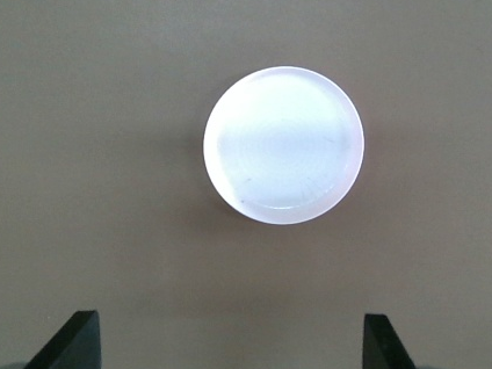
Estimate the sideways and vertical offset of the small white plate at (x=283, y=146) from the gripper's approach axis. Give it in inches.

1.4 right and 1.3 up

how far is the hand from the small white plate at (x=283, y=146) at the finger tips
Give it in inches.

14.9

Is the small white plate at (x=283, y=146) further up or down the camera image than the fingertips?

up

